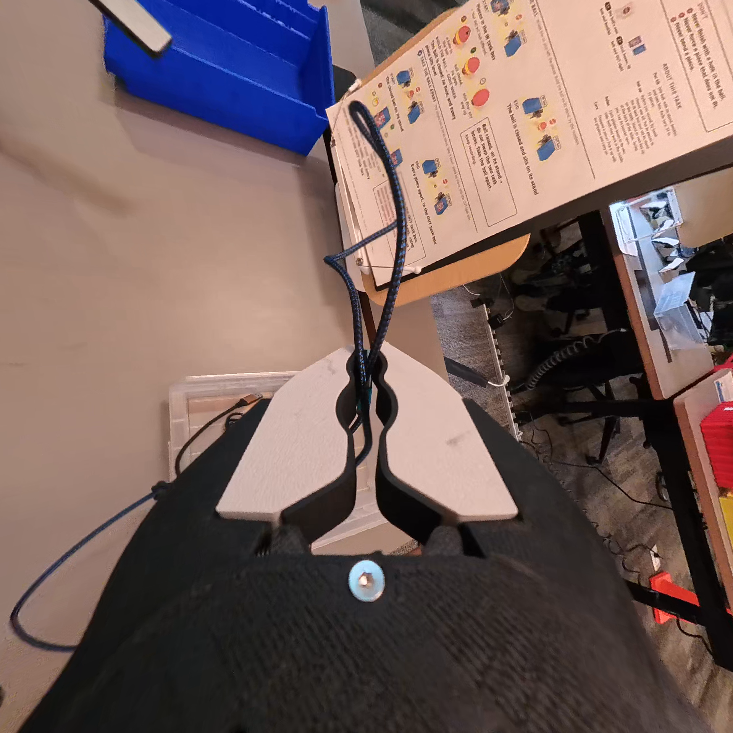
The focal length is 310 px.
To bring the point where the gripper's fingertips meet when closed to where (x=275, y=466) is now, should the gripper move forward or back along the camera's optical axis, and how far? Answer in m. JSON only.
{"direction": "back", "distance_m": 0.071}

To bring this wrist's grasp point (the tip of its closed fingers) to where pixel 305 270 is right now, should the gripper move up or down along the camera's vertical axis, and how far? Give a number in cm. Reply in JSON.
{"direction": "up", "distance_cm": 15.8}

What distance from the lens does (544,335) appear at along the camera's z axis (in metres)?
2.125

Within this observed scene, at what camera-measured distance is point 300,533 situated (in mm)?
61

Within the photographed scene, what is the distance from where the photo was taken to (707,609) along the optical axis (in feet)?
4.016

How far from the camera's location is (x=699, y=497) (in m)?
1.141

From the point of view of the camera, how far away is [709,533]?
3.714ft

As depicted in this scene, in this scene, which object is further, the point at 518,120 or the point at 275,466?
the point at 518,120

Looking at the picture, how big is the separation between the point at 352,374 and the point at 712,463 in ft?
5.659

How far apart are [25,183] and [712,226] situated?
68.87 inches

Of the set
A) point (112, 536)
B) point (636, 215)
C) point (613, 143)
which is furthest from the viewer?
point (636, 215)

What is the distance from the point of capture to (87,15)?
0.424m

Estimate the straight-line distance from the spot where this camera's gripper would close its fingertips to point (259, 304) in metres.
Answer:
0.387

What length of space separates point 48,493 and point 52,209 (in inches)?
13.07

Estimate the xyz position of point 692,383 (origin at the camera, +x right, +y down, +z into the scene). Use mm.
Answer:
(1457, 76, 1375)

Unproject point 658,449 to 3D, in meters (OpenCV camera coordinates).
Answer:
(1.214, 0.343, 1.278)

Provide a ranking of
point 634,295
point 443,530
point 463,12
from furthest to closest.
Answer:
point 634,295 → point 463,12 → point 443,530

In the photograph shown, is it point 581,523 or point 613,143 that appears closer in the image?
point 581,523

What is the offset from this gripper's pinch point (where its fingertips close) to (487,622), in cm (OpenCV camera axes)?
(1.8, 4.6, -9.9)

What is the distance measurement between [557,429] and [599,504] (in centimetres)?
67.7

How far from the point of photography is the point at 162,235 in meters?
0.428

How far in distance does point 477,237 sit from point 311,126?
340mm

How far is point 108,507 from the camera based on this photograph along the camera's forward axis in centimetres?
35.5

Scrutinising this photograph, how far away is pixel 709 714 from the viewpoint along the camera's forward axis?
2.468m

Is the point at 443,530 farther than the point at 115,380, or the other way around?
the point at 115,380

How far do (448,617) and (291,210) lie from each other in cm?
59.7

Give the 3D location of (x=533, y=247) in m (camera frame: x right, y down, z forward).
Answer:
(1.206, -0.858, 2.226)
